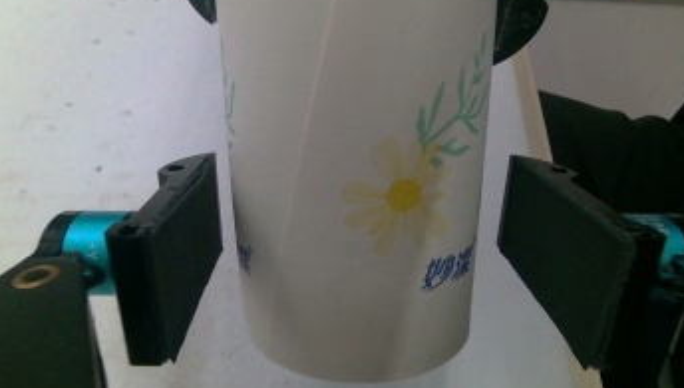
Query: What is the distance between the camera and the spot at pixel (150, 24)?
Options: 0.415m | 0.233m
Result: 0.233m
Query: Give me the depth of the spot at pixel (581, 108).
Options: 0.338m | 0.198m
Result: 0.338m
Query: If you measured from the camera, would the spot at pixel (559, 367) or the spot at pixel (170, 108) be closer?
Options: the spot at pixel (170, 108) | the spot at pixel (559, 367)
Result: the spot at pixel (559, 367)
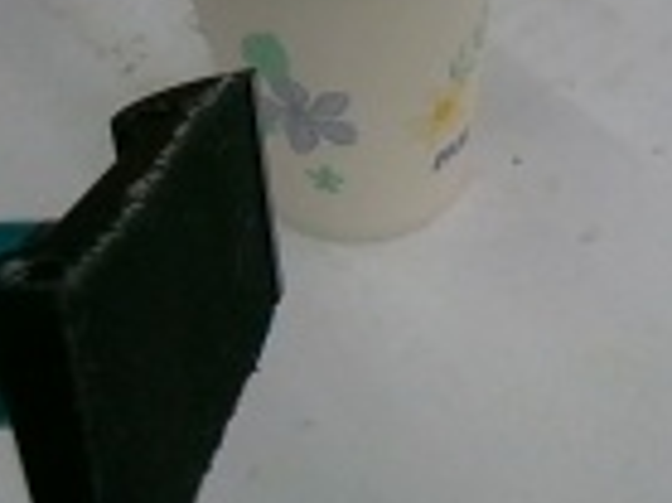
Query: What is the distance between the camera and the spot at pixel (316, 495)?
Options: 0.452m | 0.309m | 0.212m | 0.145m
Result: 0.212m
Query: Give me the depth of the spot at pixel (635, 311).
Options: 0.233m | 0.138m | 0.392m
Result: 0.233m
Query: If you measured from the camera, would the spot at pixel (331, 413) or the spot at pixel (36, 162) be closer?
Options: the spot at pixel (36, 162) | the spot at pixel (331, 413)
Result: the spot at pixel (331, 413)
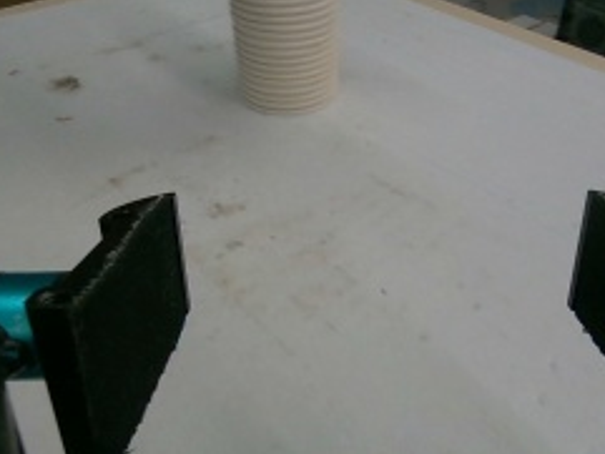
Query: What is the distance between the camera and the spot at pixel (53, 299)?
Options: 0.074m | 0.148m
Result: 0.074m
Query: Give me the depth of the spot at pixel (596, 209).
Options: 0.102m | 0.286m | 0.170m | 0.061m
Result: 0.102m
Query: If you measured from the camera, would the spot at pixel (269, 259) or the spot at pixel (222, 111) be closer?
Options: the spot at pixel (269, 259) | the spot at pixel (222, 111)
Result: the spot at pixel (269, 259)
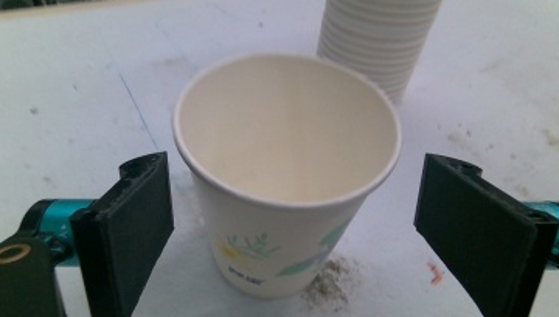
Query: What is the distance between the camera and the spot at pixel (491, 271)?
Options: 0.155m | 0.107m | 0.073m | 0.050m
Result: 0.073m
Query: Give me the depth of the spot at pixel (62, 132).
Options: 0.123m | 0.338m | 0.203m
Result: 0.203m
Query: If you measured from the camera, would the spot at pixel (145, 233) or the spot at pixel (432, 121) be closer?
Options: the spot at pixel (432, 121) | the spot at pixel (145, 233)
Result: the spot at pixel (145, 233)
